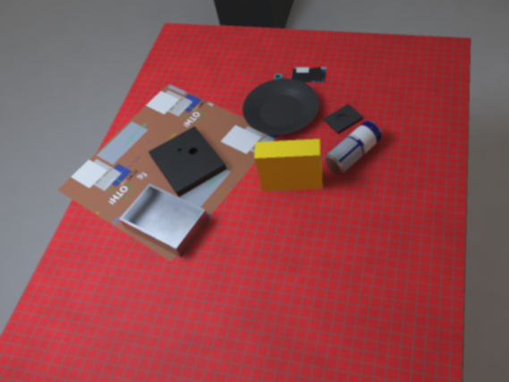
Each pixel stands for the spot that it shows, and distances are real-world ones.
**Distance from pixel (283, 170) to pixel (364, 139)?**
around 19.5 centimeters

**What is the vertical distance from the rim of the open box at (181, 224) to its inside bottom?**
around 3.5 centimeters

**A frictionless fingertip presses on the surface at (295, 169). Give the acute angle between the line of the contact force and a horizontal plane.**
around 0°

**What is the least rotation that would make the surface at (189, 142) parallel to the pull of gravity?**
around 90°

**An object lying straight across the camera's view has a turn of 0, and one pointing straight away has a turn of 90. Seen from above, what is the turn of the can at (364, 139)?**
around 42°

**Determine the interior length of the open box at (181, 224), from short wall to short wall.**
around 14.0 centimeters

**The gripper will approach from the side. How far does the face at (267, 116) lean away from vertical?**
around 90°

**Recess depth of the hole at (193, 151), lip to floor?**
around 1.7 centimeters

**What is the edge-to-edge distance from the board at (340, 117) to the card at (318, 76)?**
around 10.2 centimeters

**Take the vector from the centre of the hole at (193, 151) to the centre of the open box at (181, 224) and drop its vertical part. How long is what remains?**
around 18.5 centimeters

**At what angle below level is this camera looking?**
around 54°

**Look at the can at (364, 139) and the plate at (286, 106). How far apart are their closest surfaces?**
around 10.0 centimeters

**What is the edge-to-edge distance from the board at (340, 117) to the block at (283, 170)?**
around 11.5 centimeters

